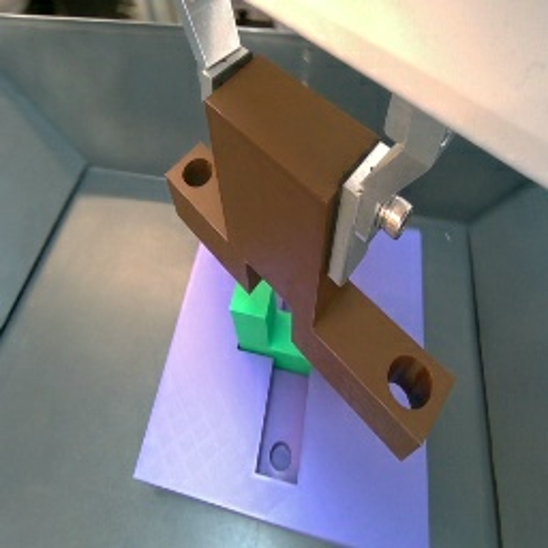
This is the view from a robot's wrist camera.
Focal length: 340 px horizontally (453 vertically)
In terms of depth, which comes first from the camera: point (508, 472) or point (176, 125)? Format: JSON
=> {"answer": "point (508, 472)"}
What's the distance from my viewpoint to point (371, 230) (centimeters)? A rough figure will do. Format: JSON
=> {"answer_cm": 11}
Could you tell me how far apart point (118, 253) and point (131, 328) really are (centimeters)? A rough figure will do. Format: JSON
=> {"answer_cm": 9}
